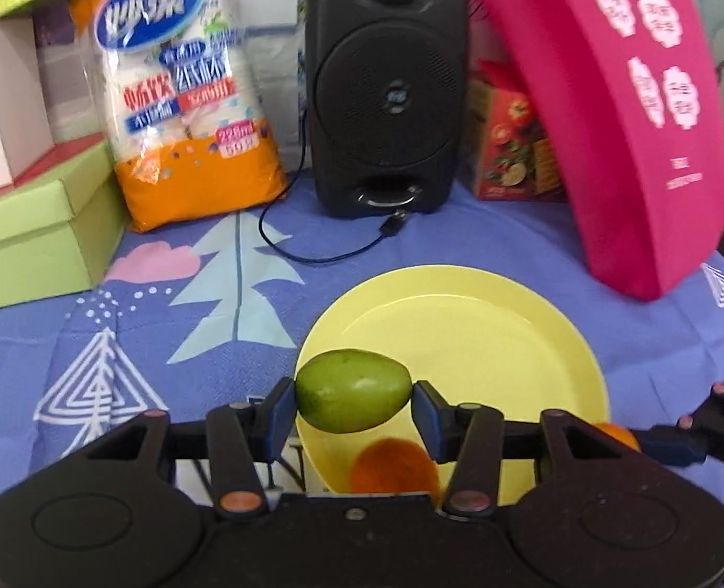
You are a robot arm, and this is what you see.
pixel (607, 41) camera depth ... 230 mm.
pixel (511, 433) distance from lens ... 96 mm.
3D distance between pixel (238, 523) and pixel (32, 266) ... 292 mm.
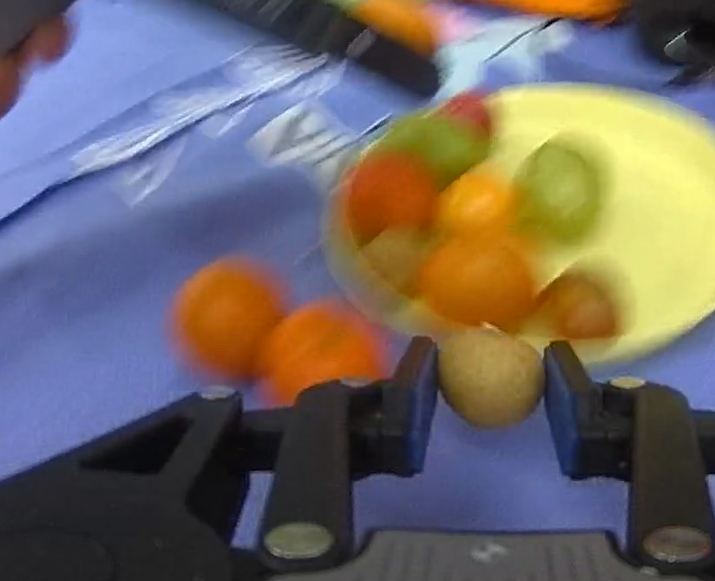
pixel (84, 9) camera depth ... 583 mm.
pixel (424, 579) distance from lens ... 54 mm.
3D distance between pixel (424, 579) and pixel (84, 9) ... 678 mm.
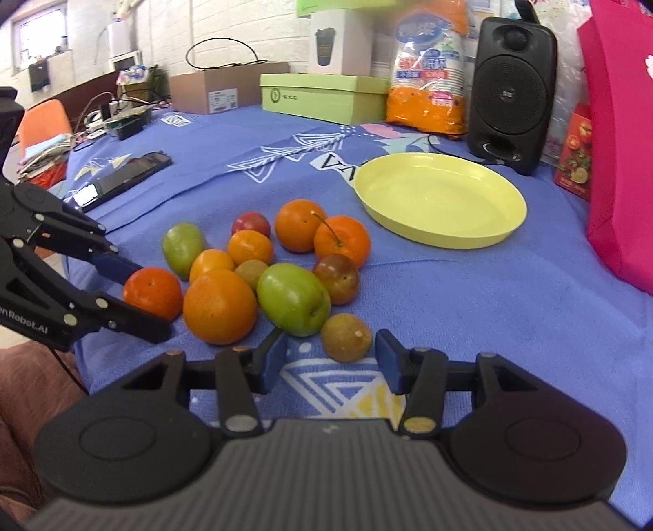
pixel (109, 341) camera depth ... 161 mm.
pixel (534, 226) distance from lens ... 259 mm.
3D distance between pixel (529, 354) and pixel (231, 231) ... 237 mm.
